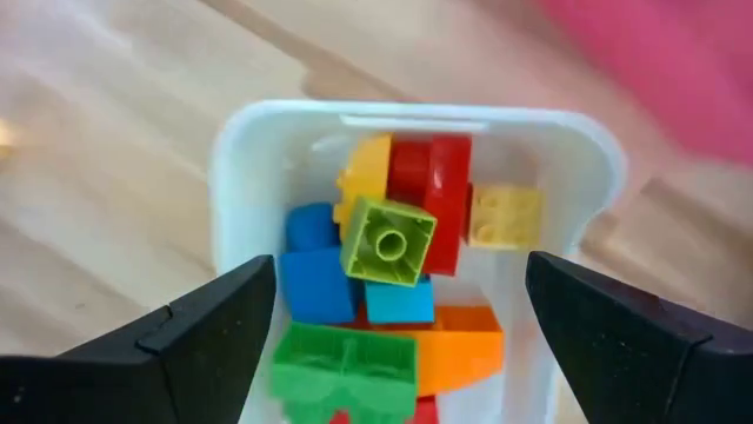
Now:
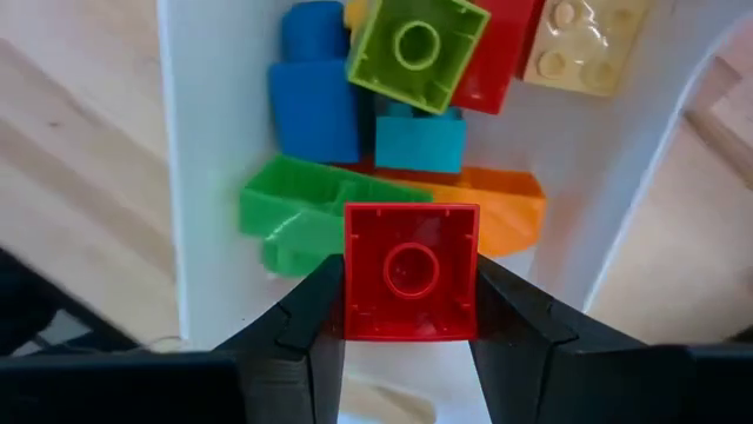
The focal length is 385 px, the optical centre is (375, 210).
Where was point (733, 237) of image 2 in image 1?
hidden
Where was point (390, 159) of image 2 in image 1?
[379, 316]
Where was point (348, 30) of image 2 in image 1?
[337, 225]
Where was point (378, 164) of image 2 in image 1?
[370, 320]
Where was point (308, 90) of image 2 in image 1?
[312, 271]
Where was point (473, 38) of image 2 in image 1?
[429, 235]
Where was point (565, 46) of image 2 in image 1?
[491, 224]
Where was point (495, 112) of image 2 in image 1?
[453, 273]
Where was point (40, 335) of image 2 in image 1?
out of view
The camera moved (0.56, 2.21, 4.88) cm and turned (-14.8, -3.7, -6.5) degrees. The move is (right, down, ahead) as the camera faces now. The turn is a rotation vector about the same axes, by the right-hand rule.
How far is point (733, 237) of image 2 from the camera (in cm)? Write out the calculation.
Same point in image 1: hidden, so can't triangulate
Depth by eye ~ 16.5 cm
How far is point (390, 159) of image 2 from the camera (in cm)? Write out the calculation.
Same point in image 1: (379, 316)
Lens distortion: small
Corrected for the turn = (379, 316) rotated by (14.8, 3.7, 6.5) degrees = (397, 215)
Disparity in y = 215 - 159 = 56 px
Pixels from centre = 215 - 210 = 5 px
Depth = (focal length * move down - pixels from centre * move ahead) / disparity = (385 * 2.21 - 5 * 4.88) / 56 = (850.85 - 24.4) / 56 = 826.45 / 56 = 14.8 cm
